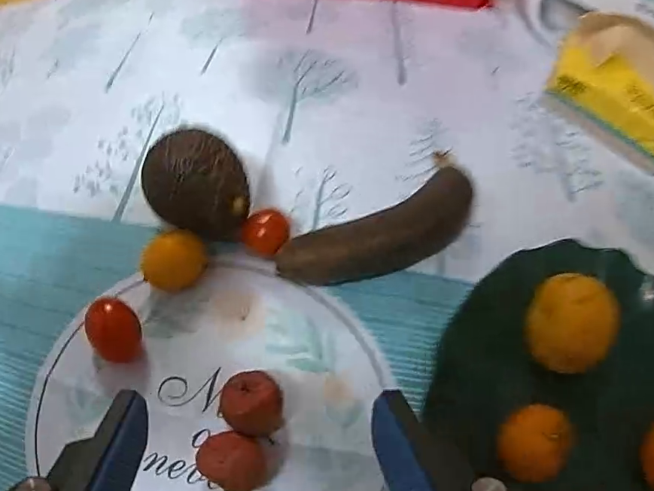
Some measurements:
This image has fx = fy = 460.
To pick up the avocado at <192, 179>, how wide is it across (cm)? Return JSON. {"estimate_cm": 6.5}
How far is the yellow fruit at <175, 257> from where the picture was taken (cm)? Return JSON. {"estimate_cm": 24.4}
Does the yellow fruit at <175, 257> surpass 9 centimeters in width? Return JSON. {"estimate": false}
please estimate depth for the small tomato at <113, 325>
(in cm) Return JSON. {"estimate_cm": 22.5}
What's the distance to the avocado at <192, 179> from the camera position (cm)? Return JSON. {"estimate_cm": 23.6}
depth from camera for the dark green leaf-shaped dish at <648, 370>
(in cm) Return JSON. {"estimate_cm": 21.4}
